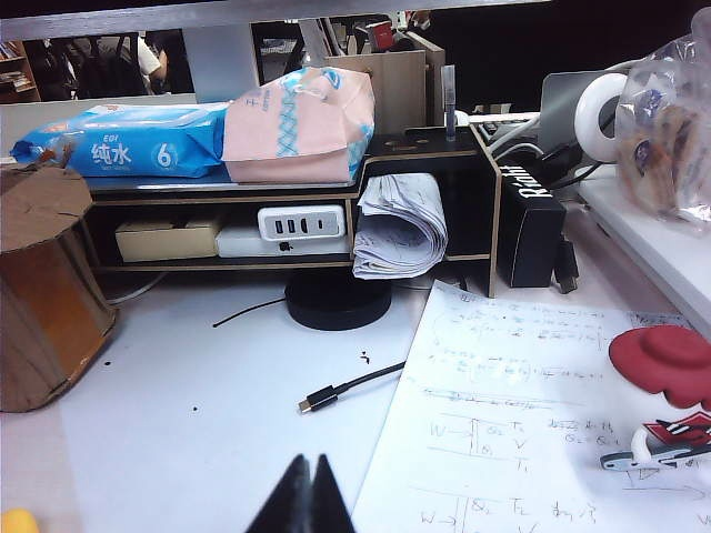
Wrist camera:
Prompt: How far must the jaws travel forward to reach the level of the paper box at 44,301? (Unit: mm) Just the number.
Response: 229

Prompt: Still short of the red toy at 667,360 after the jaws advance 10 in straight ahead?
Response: no

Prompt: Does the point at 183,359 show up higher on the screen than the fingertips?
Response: yes

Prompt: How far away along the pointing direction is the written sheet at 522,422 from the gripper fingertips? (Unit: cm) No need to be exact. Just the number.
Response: 17

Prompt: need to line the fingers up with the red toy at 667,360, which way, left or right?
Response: right

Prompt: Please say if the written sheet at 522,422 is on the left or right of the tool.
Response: right

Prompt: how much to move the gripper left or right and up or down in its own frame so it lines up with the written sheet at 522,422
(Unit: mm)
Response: right by 110 / down by 177

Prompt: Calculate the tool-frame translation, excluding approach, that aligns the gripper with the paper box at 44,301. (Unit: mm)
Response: left by 223 / down by 130

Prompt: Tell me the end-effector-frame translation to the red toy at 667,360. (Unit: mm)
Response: right by 168 / down by 102 / forward by 144

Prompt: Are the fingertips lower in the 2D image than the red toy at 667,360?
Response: yes

